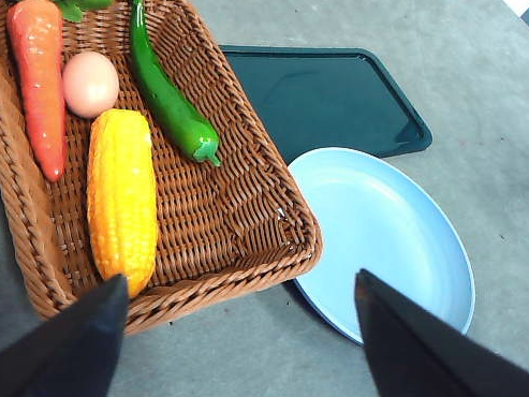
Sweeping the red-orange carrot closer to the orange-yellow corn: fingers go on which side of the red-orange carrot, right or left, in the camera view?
left

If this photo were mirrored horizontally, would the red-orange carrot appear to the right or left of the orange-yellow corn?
right

